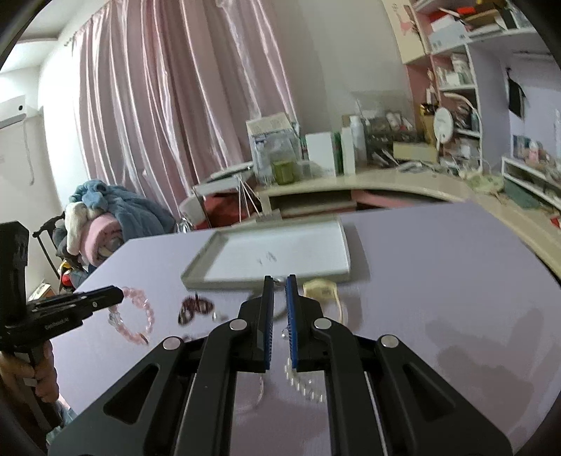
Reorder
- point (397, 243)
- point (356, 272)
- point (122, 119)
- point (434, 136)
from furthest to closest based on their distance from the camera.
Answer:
point (122, 119)
point (434, 136)
point (397, 243)
point (356, 272)

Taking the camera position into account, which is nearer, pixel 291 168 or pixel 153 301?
pixel 153 301

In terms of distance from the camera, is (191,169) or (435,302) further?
(191,169)

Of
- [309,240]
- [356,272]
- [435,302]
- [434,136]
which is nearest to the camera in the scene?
[435,302]

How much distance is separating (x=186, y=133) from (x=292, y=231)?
37.90 inches

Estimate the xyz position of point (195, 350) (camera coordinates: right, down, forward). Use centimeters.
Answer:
(-3.1, 4.5, 6.6)

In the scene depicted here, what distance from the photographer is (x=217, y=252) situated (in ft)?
1.55

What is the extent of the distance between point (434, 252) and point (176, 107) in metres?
1.32

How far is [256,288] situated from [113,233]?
101.5cm

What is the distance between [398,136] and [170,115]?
1224mm

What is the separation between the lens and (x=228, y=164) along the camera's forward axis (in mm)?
1146

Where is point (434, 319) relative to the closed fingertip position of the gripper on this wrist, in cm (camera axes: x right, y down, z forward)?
(19.8, 8.0, 7.9)

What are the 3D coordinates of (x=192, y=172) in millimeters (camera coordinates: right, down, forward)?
(-520, -331, 1177)

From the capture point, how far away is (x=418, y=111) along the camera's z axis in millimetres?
918

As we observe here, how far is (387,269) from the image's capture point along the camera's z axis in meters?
0.32

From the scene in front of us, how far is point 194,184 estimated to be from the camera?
1.20 meters

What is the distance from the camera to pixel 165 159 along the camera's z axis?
1125 millimetres

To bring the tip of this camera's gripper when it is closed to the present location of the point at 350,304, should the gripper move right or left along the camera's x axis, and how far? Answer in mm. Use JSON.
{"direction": "right", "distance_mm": 96}

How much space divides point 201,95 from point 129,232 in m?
0.86

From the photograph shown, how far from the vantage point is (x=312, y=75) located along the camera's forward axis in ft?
3.10

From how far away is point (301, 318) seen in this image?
0.08 meters

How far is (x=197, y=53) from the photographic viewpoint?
2.697 feet

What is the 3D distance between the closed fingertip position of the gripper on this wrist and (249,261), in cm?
29.8

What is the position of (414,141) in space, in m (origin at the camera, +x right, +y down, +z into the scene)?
(0.705, -0.453, 0.910)

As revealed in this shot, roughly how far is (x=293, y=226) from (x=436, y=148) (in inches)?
32.82

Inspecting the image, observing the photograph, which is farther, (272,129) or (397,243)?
(272,129)

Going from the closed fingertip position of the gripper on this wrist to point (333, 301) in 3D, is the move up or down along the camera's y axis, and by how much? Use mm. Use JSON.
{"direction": "down", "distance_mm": 67}
